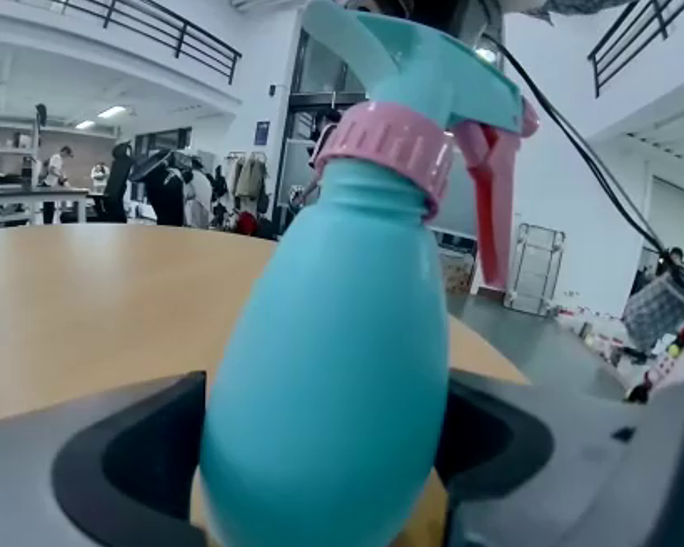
**Question:** In this picture, how far from the camera is the point at (160, 265)?
**Answer:** Approx. 12.7in.

**Question:** Find how much deeper the point at (482, 356) is than the point at (172, 352) in this image.
**Answer:** Approx. 3.8in.

**Question:** Distance from camera to the point at (216, 252): does it exceed 8in?
**Answer:** Yes.

**Question:** How far is the point at (204, 306) from where the picture was taken?
**Answer:** Approx. 9.8in.

**Question:** How much distance separates the camera from the point at (459, 359)?
**Answer:** Approx. 9.9in.

**Question:** what depth is the point at (211, 277) at
**Answer:** Approx. 13.1in.

